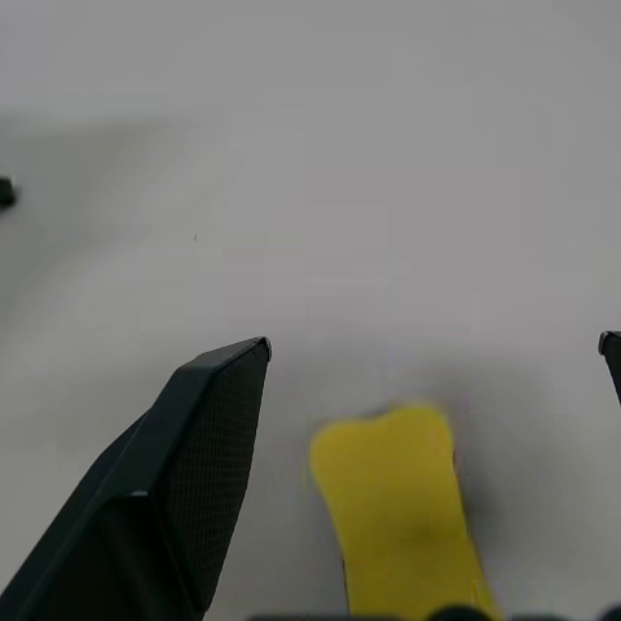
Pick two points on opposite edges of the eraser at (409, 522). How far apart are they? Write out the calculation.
Real size ≈ 3.1 cm
Opposite edges: (339, 541), (462, 509)
Size in pixels = √((462 - 339)² + (541 - 509)²) = 127 px
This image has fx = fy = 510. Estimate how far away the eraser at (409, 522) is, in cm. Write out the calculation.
Distance from the camera = focal length × real size / size in pixels = 510 × 3.1 / 127 = 12.4 cm
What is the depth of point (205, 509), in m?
0.07
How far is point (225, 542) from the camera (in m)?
0.08
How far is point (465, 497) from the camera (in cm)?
13.9
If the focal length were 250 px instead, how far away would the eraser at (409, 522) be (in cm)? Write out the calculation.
Distance from the camera = focal length × real size / size in pixels = 250 × 3.1 / 127 = 6.1 cm
